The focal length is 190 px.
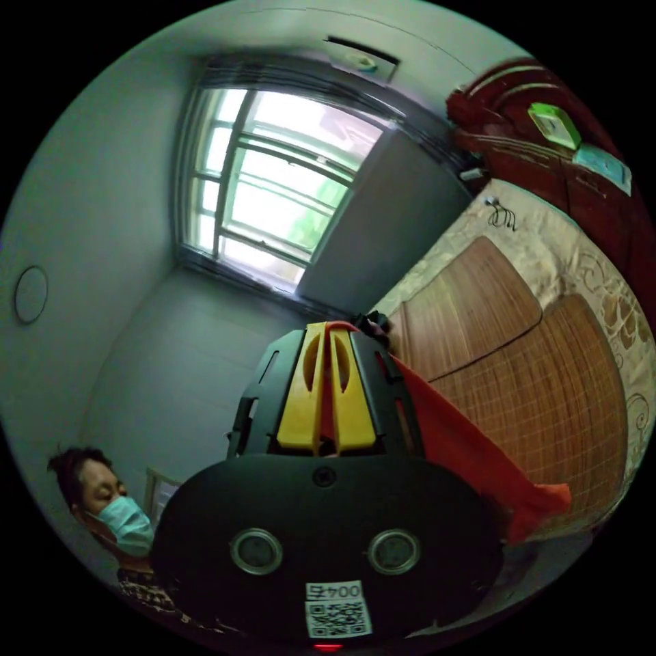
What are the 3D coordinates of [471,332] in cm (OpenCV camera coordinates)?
(59.7, 0.3, 66.6)

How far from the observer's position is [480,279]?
685mm

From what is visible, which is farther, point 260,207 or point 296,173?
point 260,207

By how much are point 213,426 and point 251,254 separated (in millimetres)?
2090

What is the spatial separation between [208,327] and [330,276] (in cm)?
158.7

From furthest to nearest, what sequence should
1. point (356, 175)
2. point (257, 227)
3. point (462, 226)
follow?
point (257, 227)
point (356, 175)
point (462, 226)

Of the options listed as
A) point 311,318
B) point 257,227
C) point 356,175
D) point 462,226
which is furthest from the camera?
point 311,318

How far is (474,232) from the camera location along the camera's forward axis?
2.489ft

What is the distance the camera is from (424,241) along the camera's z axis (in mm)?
1659

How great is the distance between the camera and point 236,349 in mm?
2044

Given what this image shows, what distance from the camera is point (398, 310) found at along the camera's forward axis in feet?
4.09

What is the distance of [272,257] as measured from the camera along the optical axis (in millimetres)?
2306

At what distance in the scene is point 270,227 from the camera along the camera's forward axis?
2042 millimetres

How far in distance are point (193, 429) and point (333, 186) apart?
275.6 centimetres

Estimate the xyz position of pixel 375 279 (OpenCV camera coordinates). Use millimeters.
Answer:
(545, -615, 2136)

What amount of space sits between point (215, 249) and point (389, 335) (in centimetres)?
233.1

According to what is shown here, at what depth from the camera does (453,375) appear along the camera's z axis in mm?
680

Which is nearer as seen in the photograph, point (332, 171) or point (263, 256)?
point (332, 171)

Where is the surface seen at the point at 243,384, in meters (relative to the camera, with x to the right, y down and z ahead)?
(-0.919, 0.566, 1.878)

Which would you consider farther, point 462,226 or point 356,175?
point 356,175

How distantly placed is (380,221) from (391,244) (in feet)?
0.90

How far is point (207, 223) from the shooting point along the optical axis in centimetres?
194.8

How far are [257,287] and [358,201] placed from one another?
1.59 m
